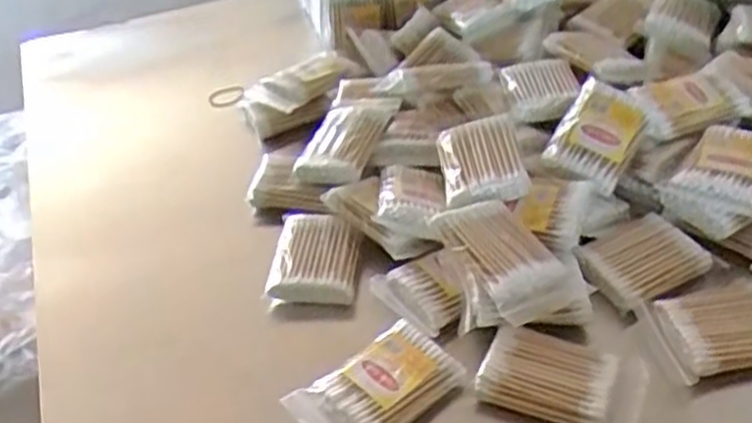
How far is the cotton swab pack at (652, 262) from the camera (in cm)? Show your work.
Edges: (590, 282), (687, 235)
Physical span ≈ 7.3 cm
Apparent span = √((687 − 590)² + (282 − 235)²) = 108 px
Focal length ≈ 750 px
Depth = focal length × physical span / apparent span = 750 × 7.3 / 108 = 50.7 cm
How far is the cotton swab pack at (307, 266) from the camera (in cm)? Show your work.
Edges: (271, 262), (358, 262)
Physical span ≈ 6.2 cm
Apparent span = 358 − 271 = 87 px
Depth = focal length × physical span / apparent span = 750 × 6.2 / 87 = 53.4 cm
